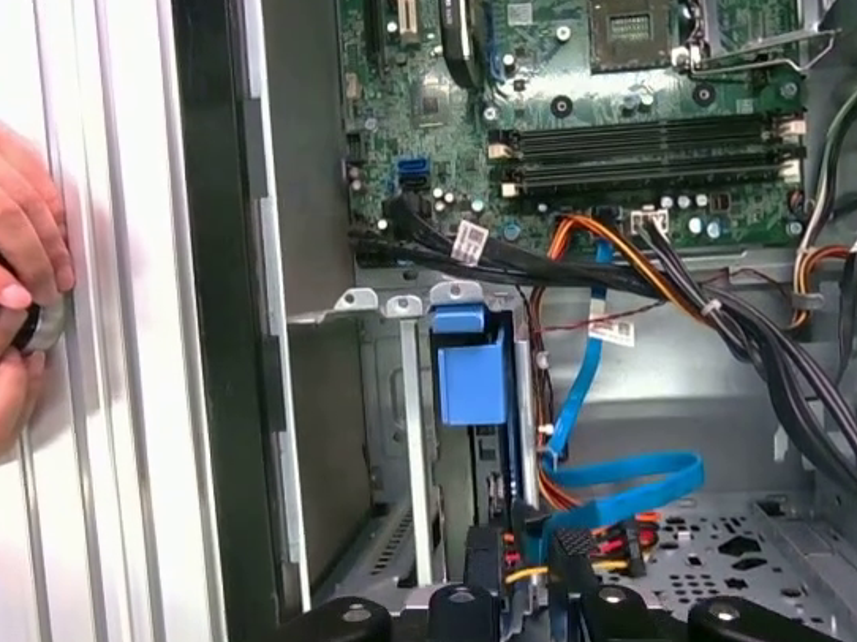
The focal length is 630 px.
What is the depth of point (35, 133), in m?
0.389
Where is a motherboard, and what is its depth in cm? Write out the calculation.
Position in the image: (539, 73)
Edge pixels: (343, 88), (802, 88)
Apparent size = 802 - 343 = 459 px
Actual size ≈ 24.4 cm
Depth = focal length * actual size / apparent size = 630 * 24.4 / 459 = 33.5 cm
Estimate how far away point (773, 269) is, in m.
0.337
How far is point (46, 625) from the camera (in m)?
0.409
